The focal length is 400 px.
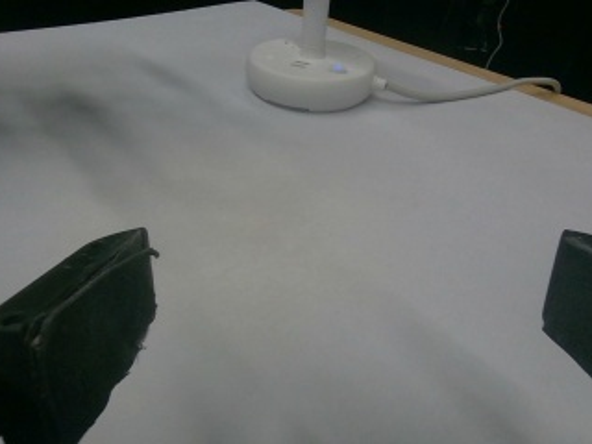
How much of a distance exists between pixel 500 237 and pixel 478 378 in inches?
3.86

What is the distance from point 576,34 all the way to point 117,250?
6.766 ft

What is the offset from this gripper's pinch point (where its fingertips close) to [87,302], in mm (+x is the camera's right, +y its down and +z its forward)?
(-43, 6, -50)

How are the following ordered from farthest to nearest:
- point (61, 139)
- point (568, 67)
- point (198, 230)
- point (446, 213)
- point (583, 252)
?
point (568, 67)
point (61, 139)
point (446, 213)
point (198, 230)
point (583, 252)

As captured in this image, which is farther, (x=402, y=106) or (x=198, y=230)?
(x=402, y=106)

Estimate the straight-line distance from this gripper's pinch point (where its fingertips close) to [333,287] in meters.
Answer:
0.087

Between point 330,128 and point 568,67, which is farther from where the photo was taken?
point 568,67

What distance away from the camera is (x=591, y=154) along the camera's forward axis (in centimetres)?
31.2

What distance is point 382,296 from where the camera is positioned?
0.628 ft

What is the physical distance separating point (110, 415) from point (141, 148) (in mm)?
186

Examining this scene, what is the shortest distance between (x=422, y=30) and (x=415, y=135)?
2.007m

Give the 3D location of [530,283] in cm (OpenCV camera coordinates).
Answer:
(12.0, 3.2, 20.2)

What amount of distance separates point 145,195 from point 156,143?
0.201ft

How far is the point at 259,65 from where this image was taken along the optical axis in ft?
1.107

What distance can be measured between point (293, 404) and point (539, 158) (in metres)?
0.269

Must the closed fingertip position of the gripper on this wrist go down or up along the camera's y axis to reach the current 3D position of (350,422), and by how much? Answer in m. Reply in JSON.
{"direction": "down", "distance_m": 0.067}

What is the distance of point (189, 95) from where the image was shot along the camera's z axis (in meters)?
0.350

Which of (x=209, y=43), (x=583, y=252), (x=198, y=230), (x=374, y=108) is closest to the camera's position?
(x=583, y=252)

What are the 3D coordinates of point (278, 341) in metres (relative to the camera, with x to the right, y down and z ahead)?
(-0.007, 0.050, 0.170)

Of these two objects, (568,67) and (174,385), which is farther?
(568,67)

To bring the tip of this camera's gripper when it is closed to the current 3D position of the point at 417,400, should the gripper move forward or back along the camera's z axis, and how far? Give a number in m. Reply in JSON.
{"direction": "forward", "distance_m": 0.041}

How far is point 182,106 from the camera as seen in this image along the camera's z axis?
1.099ft

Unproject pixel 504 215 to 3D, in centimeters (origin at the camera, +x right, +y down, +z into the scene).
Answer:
(12.9, -0.4, 24.5)

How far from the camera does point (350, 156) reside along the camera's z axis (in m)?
0.289

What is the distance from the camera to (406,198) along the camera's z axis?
0.253 m

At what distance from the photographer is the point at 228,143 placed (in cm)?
29.3

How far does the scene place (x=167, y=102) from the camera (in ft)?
1.108
